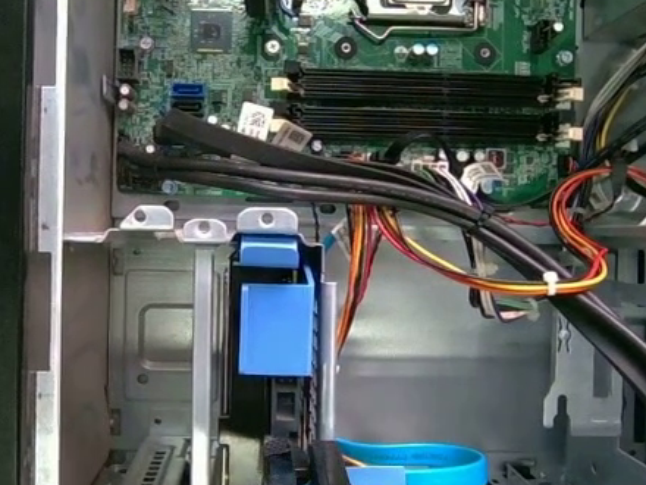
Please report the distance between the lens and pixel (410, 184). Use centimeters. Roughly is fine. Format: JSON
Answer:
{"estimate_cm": 25}
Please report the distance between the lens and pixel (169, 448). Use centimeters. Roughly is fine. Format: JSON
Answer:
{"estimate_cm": 30}
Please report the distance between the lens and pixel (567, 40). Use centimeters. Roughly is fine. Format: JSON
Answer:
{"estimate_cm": 32}
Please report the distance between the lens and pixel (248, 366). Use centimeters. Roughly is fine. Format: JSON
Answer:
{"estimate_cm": 16}
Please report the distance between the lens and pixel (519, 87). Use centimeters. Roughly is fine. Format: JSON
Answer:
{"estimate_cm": 31}
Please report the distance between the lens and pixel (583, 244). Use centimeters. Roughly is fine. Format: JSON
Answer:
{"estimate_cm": 27}
